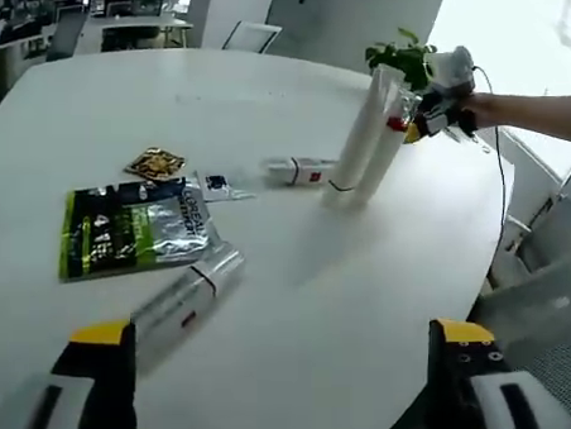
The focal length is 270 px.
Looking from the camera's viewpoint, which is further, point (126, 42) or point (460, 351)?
point (126, 42)

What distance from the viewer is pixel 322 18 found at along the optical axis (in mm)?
2566

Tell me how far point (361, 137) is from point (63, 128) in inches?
17.93

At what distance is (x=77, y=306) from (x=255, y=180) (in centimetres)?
25.7

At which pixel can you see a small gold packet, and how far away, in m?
(154,163), 0.310 m

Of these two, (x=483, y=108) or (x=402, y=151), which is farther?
(x=402, y=151)

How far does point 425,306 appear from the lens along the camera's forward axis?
26.2 cm

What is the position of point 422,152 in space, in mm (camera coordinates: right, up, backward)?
(386, 170, -664)

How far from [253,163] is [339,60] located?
2942 mm

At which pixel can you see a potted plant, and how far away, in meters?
(403,57), 0.845 meters

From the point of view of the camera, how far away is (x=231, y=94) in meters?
0.565

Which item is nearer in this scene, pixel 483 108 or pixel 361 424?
pixel 361 424

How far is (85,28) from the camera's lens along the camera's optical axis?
1219 mm

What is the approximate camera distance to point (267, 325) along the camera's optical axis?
20.6 centimetres

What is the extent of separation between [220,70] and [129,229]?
669mm

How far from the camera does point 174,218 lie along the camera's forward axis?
255 mm

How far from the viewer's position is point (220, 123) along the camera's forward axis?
44.0 cm

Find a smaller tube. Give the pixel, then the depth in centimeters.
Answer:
(297, 171), 34.4 centimeters

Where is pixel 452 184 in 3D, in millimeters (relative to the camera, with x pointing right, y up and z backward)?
(418, 71, -567)

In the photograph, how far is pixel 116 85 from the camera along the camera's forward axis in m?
0.473

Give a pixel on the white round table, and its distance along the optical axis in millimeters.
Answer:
(286, 382), 173 millimeters

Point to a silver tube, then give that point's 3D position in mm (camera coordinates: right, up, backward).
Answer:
(188, 300), at (-68, -62, -174)
